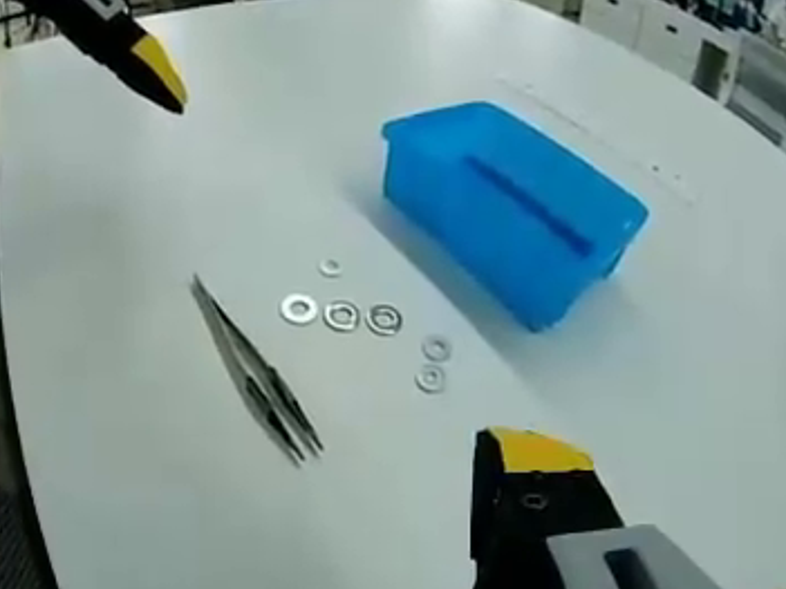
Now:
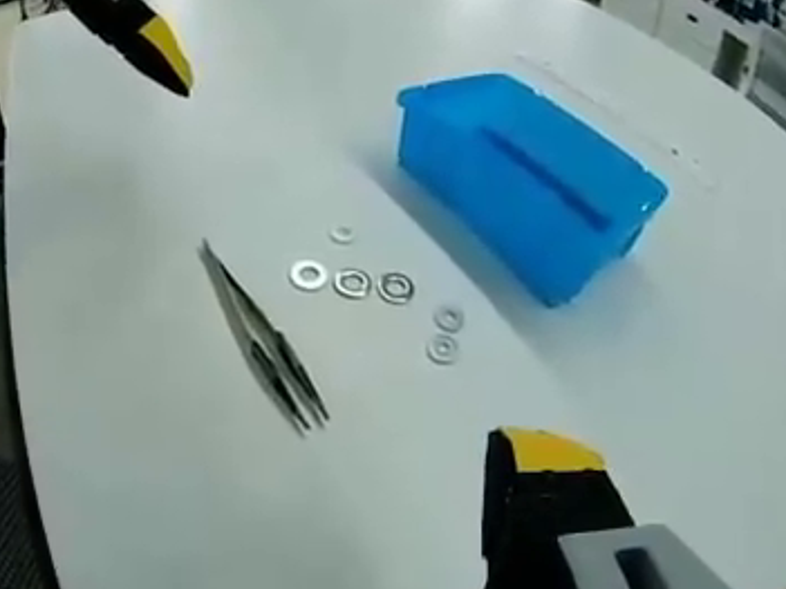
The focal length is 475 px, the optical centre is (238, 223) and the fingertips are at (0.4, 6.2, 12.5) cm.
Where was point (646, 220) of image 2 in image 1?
[628, 242]
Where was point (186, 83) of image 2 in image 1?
[180, 101]
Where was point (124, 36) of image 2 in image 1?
[116, 55]
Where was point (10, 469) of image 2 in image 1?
[9, 498]
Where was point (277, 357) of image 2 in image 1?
[271, 392]
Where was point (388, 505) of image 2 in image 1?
[380, 530]
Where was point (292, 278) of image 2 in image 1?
[282, 313]
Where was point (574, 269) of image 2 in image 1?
[558, 294]
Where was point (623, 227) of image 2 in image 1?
[606, 250]
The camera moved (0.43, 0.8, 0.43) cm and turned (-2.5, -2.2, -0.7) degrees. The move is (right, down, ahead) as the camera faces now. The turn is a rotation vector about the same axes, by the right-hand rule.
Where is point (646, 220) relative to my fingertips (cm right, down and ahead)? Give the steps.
Match in image 1: (628, 242)
Lens distortion: too large to triangulate
Depth ≈ 19.4 cm
Right of the camera ≈ 23.0 cm
Down from the camera ≈ -0.1 cm
Offset = (right, down, depth) - fingertips = (23.0, -0.1, 19.4) - (0.4, 6.2, 12.5) = (22.6, -6.3, 6.9) cm
Would closing now pinch that exact spot? no
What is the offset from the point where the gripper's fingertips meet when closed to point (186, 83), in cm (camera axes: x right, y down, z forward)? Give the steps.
Match in image 1: (180, 101)
Lens distortion: too large to triangulate
Depth ≈ 26.1 cm
Right of the camera ≈ -2.9 cm
Down from the camera ≈ -7.9 cm
Offset = (right, down, depth) - fingertips = (-2.9, -7.9, 26.1) - (0.4, 6.2, 12.5) = (-3.3, -14.1, 13.6) cm
Would closing now pinch that exact spot? no
